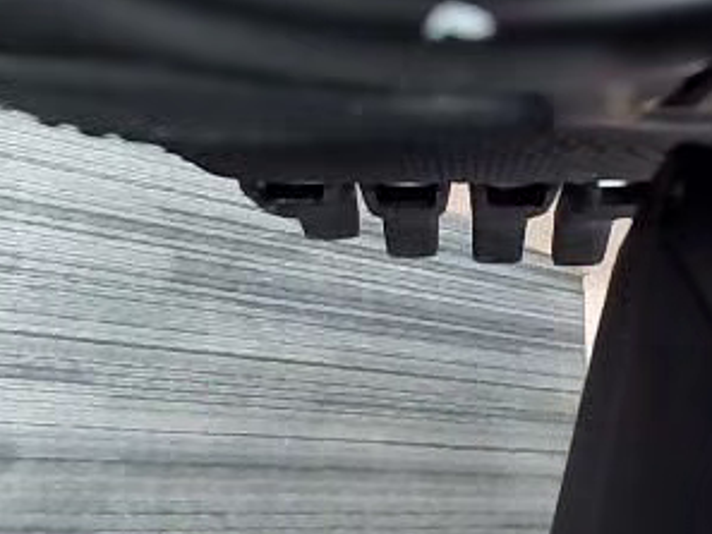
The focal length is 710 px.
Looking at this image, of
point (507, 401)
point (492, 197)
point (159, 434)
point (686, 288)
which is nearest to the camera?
point (686, 288)

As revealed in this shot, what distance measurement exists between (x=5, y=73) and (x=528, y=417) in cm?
69.0

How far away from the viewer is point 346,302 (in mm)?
643

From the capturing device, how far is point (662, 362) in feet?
0.149

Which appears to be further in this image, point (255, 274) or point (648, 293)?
point (255, 274)

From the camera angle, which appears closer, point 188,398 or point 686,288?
point 686,288

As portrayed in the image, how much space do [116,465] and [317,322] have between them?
0.185 metres

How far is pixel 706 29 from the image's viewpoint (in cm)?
4.4

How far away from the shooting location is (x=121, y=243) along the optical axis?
0.579m

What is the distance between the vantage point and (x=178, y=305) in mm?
588

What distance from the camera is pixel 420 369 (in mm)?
661

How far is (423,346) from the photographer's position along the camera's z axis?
2.184 feet

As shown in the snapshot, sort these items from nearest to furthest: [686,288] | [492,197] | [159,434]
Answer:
[686,288] → [492,197] → [159,434]

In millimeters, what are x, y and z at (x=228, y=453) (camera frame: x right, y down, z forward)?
(-97, 148, 583)

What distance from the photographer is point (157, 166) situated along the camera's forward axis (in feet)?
1.963

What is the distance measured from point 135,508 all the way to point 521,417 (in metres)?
0.353

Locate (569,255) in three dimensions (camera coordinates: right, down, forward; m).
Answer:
(0.044, -0.002, 0.144)

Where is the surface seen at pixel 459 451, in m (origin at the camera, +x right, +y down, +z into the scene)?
(0.097, 0.175, 0.663)

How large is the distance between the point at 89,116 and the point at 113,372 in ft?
1.721

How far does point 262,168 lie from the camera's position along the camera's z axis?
86mm

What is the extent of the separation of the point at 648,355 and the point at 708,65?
2.1 cm

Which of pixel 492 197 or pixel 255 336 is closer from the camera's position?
pixel 492 197

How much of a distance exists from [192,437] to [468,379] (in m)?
0.254
